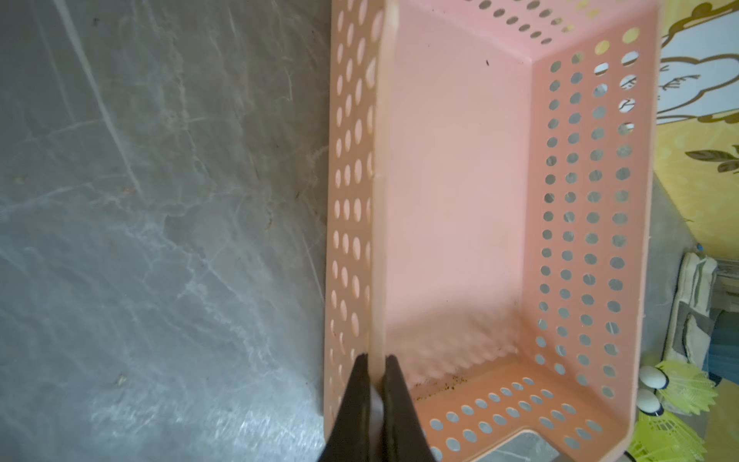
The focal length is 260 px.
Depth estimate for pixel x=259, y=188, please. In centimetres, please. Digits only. 14.3
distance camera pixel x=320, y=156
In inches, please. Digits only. 6.2
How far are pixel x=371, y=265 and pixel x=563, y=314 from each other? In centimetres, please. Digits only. 21.1
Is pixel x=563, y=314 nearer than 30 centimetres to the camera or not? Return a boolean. true
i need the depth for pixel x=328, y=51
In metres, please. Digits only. 0.155
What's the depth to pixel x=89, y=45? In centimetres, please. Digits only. 11.1
